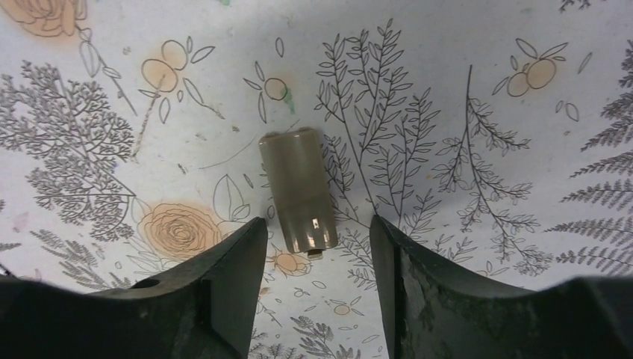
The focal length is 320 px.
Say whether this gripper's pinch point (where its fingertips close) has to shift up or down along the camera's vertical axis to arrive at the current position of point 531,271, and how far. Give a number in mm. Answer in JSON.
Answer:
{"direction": "down", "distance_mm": 28}

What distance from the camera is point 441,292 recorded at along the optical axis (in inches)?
2.49

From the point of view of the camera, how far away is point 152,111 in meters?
0.123

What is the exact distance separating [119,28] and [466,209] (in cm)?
15.3

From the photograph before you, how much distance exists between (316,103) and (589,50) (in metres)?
0.094

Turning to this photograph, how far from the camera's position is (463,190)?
140 mm

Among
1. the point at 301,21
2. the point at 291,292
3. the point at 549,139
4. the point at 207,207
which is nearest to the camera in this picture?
the point at 301,21

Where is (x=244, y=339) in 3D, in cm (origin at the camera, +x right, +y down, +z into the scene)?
(-2.4, 5.0, 10.3)

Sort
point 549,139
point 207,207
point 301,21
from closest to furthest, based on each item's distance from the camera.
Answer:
point 301,21
point 549,139
point 207,207

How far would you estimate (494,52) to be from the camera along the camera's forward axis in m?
0.109

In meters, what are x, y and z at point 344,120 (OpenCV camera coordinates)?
(0.010, -0.024, 0.123)

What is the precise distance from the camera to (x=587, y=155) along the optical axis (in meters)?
0.130

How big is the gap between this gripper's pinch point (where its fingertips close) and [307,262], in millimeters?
29

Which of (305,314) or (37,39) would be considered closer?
(37,39)

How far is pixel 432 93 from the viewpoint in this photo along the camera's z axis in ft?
0.384

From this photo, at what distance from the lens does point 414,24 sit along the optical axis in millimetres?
105

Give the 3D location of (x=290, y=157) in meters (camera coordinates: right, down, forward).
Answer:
(-0.011, -0.010, 0.126)

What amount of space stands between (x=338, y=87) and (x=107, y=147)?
3.85 inches

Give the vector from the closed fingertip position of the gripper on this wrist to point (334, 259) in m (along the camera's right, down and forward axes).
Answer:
(0.008, 0.021, 0.016)

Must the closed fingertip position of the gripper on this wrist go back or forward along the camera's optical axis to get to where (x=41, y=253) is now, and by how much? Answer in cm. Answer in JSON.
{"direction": "forward", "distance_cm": 1.9}

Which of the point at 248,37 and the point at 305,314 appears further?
the point at 305,314

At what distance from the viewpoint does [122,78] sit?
11.6 centimetres

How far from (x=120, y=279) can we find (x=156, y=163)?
8.5 centimetres

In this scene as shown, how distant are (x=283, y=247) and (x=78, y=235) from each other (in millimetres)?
103

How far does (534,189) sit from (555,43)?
0.061 meters

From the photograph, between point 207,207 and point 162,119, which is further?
point 207,207

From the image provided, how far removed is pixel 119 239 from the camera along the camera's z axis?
16.1 centimetres
